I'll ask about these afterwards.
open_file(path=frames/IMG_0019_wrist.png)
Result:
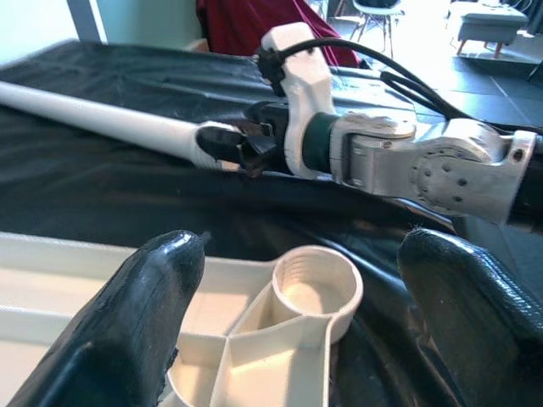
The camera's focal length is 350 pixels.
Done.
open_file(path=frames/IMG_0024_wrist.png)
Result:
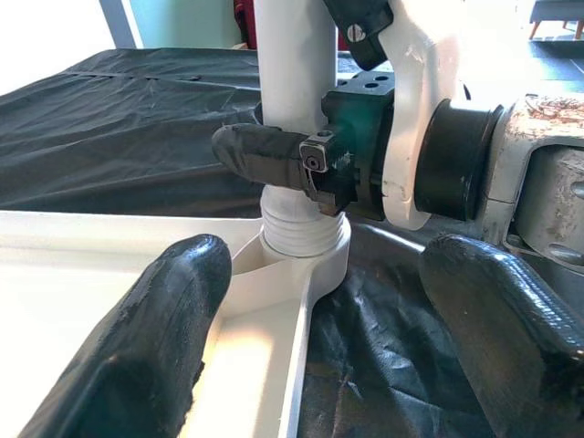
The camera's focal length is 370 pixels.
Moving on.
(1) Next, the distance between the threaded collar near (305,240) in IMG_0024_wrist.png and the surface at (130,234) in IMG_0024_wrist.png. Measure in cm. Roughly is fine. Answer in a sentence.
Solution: The straight-line distance between the threaded collar near (305,240) in IMG_0024_wrist.png and the surface at (130,234) in IMG_0024_wrist.png is 12 cm.
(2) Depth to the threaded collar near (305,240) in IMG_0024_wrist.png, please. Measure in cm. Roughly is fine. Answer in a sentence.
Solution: The depth at the threaded collar near (305,240) in IMG_0024_wrist.png is 20 cm.
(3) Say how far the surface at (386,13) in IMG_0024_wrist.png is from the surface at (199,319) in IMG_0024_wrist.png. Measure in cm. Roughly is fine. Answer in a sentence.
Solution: The distance separating the surface at (386,13) in IMG_0024_wrist.png and the surface at (199,319) in IMG_0024_wrist.png is roughly 11 cm.
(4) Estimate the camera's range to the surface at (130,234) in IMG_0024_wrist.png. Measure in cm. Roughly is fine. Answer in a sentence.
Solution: From where the picture was taken, the surface at (130,234) in IMG_0024_wrist.png is about 24 cm away.
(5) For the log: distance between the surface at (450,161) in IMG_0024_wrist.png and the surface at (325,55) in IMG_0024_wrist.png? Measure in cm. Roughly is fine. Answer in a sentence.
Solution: Between the surface at (450,161) in IMG_0024_wrist.png and the surface at (325,55) in IMG_0024_wrist.png, the distance is 7 cm.
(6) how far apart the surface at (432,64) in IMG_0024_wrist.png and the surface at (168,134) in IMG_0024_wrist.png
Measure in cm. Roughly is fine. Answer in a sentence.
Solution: The estimated distance from the surface at (168,134) in IMG_0024_wrist.png to the surface at (432,64) in IMG_0024_wrist.png is 34 cm.
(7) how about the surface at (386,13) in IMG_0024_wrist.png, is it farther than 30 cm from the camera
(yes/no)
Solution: no
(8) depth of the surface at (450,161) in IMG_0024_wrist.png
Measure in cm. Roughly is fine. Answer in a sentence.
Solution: Along the camera's viewing axis, the surface at (450,161) in IMG_0024_wrist.png is 12 cm out.
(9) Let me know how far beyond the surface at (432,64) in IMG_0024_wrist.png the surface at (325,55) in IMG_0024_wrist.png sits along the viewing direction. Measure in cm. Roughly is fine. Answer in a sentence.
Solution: The front-to-back separation from the surface at (432,64) in IMG_0024_wrist.png back to the surface at (325,55) in IMG_0024_wrist.png is 4 cm.
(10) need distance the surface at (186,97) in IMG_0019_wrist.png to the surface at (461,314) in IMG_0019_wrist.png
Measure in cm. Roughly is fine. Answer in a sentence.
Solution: The distance of the surface at (186,97) in IMG_0019_wrist.png from the surface at (461,314) in IMG_0019_wrist.png is about 45 cm.
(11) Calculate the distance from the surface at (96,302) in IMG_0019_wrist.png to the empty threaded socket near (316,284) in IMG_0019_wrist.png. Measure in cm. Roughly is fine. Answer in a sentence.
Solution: A straight line from the surface at (96,302) in IMG_0019_wrist.png to the empty threaded socket near (316,284) in IMG_0019_wrist.png would be 20 cm long.
